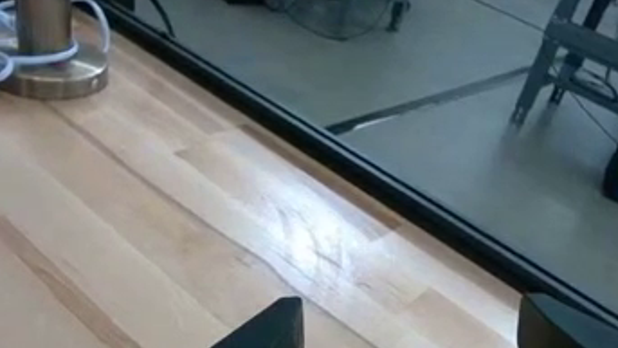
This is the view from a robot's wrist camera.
The distance between the lens and pixel (276, 220) is 0.42 m.
In camera coordinates, pixel (199, 163) has a depth of 0.46 m.
Looking at pixel (570, 74) and pixel (467, 300), the one further back is pixel (570, 74).
Along the camera's viewing axis, pixel (568, 137) is 2.96 m out.
Comparing pixel (523, 27) and pixel (460, 130), the more distant object is pixel (523, 27).
